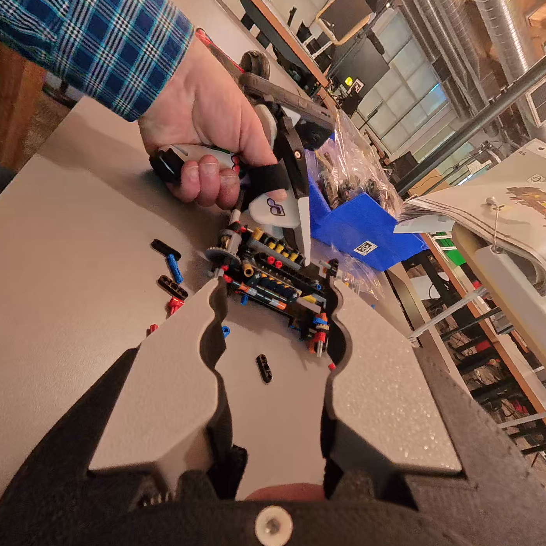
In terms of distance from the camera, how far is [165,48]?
23.4 cm

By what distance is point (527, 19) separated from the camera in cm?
454.0

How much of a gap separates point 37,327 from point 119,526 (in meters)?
0.141

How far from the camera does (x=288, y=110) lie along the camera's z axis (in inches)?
13.42

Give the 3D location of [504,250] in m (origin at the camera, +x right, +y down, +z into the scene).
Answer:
(0.254, -0.022, 0.344)

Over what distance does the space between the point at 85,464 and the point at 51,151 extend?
0.243 metres

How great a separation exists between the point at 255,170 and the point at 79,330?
195mm

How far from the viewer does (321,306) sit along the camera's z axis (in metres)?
0.301

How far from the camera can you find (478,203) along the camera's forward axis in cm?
40.6

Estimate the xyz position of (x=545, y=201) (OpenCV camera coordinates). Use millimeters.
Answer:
(324, -82, 380)

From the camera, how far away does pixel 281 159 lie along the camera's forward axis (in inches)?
12.13

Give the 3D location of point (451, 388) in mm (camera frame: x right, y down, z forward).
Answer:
(46, 29, 76)

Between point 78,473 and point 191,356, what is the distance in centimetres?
3.6

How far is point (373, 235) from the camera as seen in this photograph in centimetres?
53.9

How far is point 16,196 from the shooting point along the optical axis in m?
0.191

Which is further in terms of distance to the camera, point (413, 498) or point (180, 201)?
point (180, 201)

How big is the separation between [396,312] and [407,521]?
0.579 metres

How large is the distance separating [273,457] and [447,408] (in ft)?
0.523

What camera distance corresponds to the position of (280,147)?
30.7 cm
